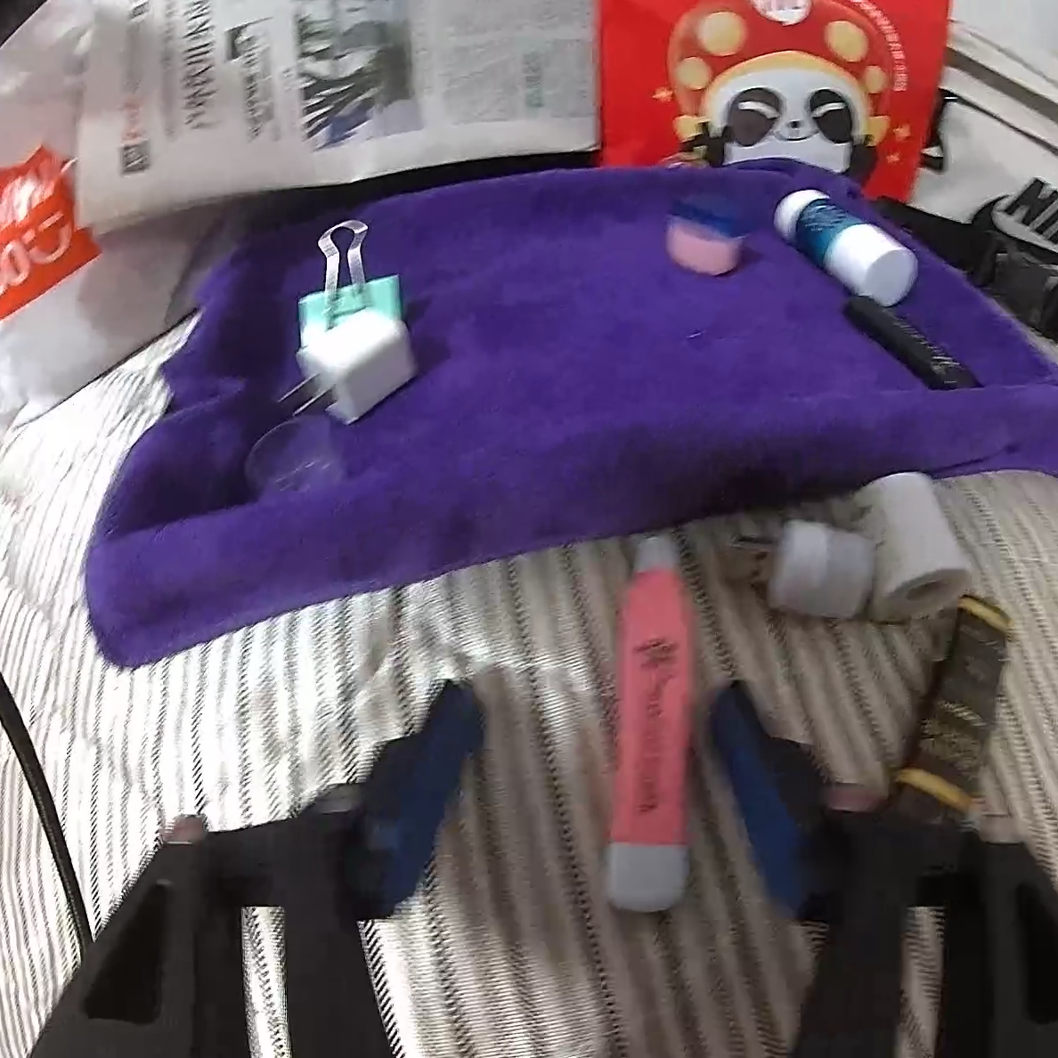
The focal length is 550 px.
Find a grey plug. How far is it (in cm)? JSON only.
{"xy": [820, 570], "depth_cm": 12.1}
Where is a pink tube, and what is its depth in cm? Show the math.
Position in the image: (653, 728)
Edges: (616, 722), (693, 725)
Size in the image = √((693 − 616)² + (725 − 722)²) = 77 px
Actual size ≈ 1.7 cm
Depth = focal length × actual size ÷ size in the image = 550 × 1.7 ÷ 77 = 12.1 cm
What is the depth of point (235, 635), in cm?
13.2
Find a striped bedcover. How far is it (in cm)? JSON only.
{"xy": [246, 737], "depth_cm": 11.6}
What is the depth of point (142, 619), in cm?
11.5
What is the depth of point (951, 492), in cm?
16.2
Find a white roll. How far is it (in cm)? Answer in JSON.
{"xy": [923, 550], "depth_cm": 11.8}
